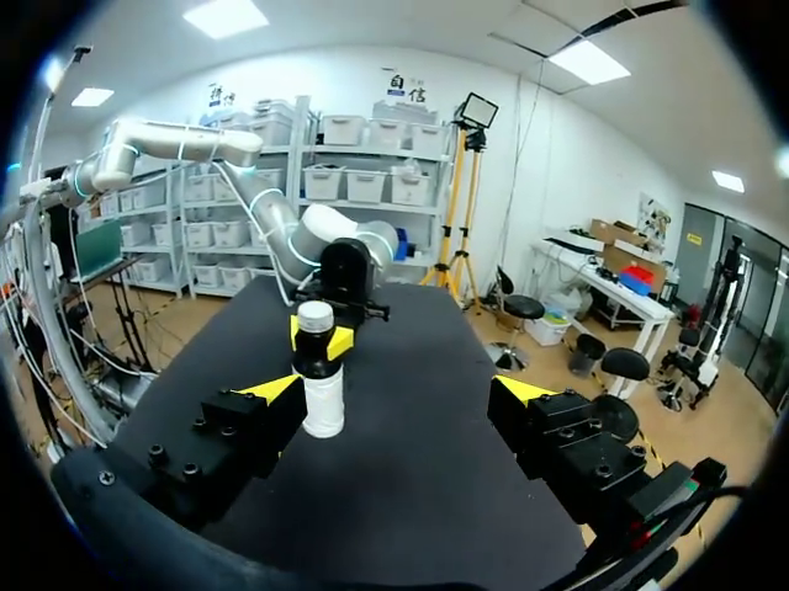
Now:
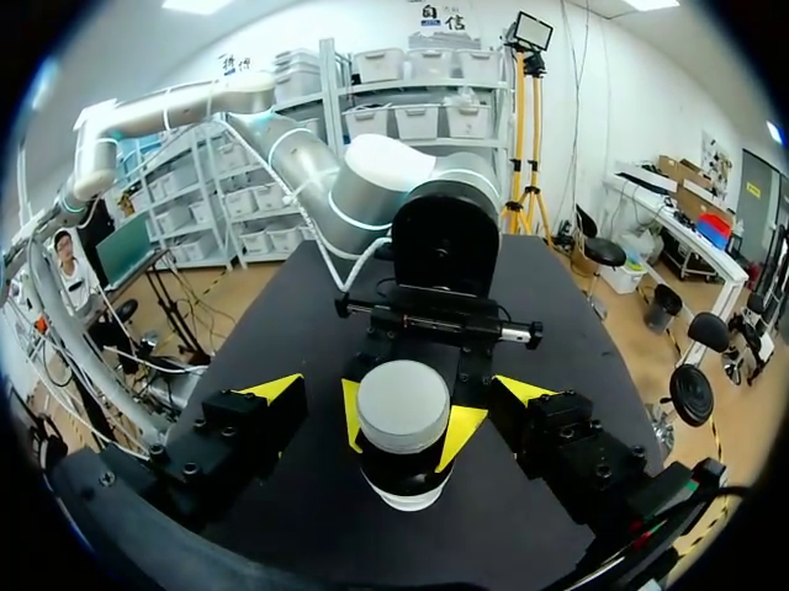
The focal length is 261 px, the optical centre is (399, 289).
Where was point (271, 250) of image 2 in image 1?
[220, 285]
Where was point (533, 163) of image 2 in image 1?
[464, 229]
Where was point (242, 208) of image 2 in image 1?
[200, 240]
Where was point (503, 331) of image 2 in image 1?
[368, 307]
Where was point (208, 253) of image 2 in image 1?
[162, 276]
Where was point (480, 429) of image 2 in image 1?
[371, 394]
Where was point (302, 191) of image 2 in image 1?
[271, 234]
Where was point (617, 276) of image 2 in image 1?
[539, 329]
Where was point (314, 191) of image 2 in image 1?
[280, 236]
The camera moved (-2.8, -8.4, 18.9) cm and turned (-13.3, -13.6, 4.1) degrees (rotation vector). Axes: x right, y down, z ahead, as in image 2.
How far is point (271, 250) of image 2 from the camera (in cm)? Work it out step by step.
In image 1: (220, 285)
Lens distortion: too large to triangulate
Depth by eye: about 213.2 cm
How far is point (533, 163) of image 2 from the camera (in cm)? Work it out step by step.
In image 1: (464, 229)
Lens distortion: too large to triangulate
Depth by eye: about 157.4 cm
